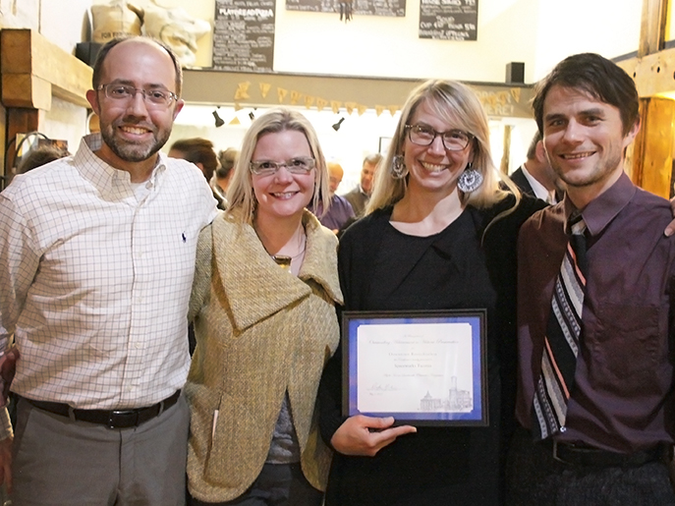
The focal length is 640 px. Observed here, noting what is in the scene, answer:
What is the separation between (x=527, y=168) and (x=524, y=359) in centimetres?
256

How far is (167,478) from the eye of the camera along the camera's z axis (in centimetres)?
188

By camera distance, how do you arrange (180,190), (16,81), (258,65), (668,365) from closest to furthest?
(668,365) < (180,190) < (16,81) < (258,65)

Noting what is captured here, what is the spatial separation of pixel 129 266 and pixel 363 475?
898mm

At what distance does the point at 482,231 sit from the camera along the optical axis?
1937 mm

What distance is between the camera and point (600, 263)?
1599mm

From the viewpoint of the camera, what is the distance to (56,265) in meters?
1.78

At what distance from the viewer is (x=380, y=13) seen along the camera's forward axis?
7987 mm

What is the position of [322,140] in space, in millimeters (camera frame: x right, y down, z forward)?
(-179, -1370, 7865)

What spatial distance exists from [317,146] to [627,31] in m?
5.73

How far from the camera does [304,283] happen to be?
1.89 meters

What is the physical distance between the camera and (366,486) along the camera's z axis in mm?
1866

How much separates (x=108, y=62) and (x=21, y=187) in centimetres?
44

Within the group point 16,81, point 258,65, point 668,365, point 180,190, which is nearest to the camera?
point 668,365

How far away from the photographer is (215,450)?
6.06 ft

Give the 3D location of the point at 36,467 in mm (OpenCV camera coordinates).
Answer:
(-832, 593, 1806)

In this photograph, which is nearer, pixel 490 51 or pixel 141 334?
pixel 141 334

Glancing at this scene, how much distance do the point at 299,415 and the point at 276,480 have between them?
0.21 meters

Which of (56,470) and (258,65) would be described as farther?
(258,65)

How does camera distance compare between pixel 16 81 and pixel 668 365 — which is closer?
pixel 668 365

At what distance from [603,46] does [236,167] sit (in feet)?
20.3

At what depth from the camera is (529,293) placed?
5.90ft

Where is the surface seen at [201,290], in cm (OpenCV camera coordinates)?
(-41, 11, 197)
